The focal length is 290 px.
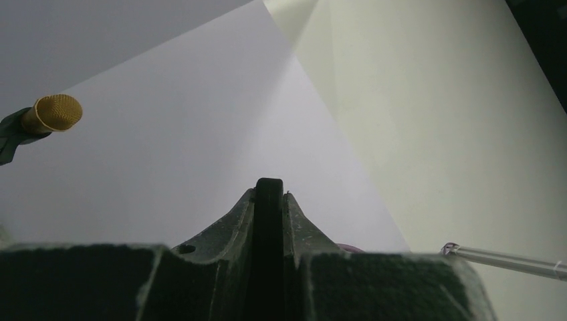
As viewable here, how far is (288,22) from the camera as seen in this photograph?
1.025 meters

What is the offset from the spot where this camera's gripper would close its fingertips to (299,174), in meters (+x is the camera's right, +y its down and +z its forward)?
(0.056, 0.021, 0.728)

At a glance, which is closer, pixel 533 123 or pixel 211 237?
pixel 211 237

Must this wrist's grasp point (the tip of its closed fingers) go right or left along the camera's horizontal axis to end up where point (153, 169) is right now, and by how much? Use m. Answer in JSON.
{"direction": "left", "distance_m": 0.335}

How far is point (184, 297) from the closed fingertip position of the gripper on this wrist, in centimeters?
10.4

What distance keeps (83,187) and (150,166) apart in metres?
0.161

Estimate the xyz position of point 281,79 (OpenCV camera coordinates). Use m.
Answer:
(-0.003, -0.262, 0.912)

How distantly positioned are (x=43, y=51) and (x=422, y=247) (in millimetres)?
1318

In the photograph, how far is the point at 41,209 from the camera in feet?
2.226

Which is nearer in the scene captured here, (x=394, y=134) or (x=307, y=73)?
(x=307, y=73)

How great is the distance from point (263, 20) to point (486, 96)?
3.514 feet

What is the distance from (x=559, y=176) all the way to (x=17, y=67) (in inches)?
81.60

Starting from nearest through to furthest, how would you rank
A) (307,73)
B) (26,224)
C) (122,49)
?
1. (26,224)
2. (122,49)
3. (307,73)

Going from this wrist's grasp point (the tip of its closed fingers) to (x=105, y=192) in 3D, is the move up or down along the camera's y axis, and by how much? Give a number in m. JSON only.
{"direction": "down", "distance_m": 0.058}

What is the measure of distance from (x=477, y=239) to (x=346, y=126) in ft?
2.384

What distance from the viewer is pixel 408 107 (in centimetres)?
114.9

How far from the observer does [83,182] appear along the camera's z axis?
0.710m

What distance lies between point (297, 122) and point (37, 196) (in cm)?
70.0

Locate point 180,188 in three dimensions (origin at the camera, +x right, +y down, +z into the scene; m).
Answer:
(-0.272, 0.069, 0.770)

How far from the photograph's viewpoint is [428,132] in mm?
1164

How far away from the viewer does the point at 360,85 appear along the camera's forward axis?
109.1cm

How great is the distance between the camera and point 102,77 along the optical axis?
75.8cm

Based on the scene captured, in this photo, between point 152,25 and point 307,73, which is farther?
point 307,73

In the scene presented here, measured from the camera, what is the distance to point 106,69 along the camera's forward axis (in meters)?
0.760

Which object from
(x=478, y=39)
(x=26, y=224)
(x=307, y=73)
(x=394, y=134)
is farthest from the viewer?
(x=478, y=39)

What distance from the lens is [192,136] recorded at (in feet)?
2.626

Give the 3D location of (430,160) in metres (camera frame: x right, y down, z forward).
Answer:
(0.593, -0.006, 1.149)
